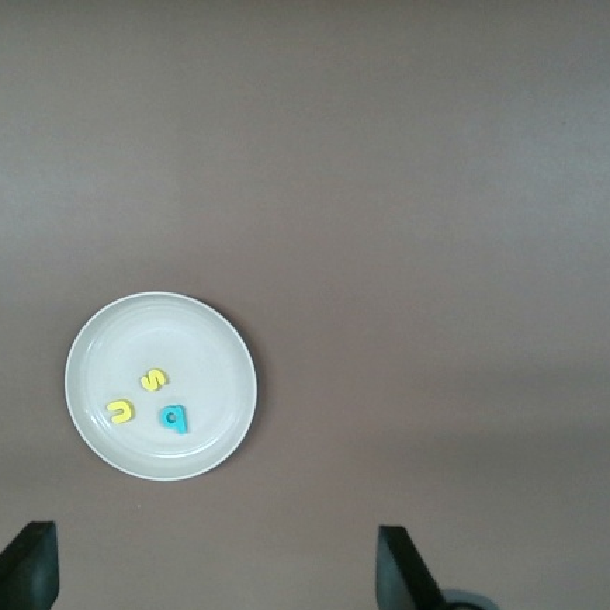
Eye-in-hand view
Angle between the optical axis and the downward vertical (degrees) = 5
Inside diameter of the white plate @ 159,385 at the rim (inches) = 7.4
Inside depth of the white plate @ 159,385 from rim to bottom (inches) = 0.7
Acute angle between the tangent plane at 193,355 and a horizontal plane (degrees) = 2
